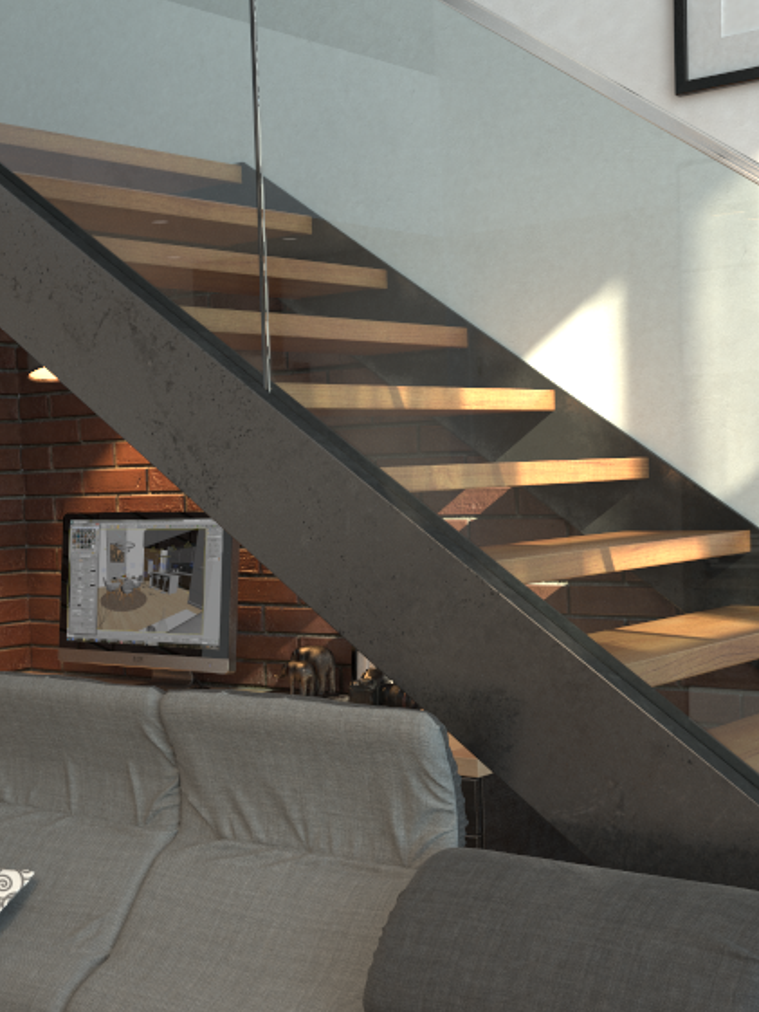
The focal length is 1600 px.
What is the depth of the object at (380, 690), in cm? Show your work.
Edge pixels: (349, 699), (419, 706)
Physical size ~ 18.3 cm
Size in pixels = sqrt((419 - 349)**2 + (706 - 699)**2) = 70 px
Depth = focal length * physical size / size in pixels = 1600 * 18.3 / 70 = 418.3 cm
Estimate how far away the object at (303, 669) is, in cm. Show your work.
Edge pixels: (270, 683), (342, 683)
Physical size ~ 19.9 cm
Size in pixels = 342 - 270 = 72 px
Depth = focal length * physical size / size in pixels = 1600 * 19.9 / 72 = 442.2 cm
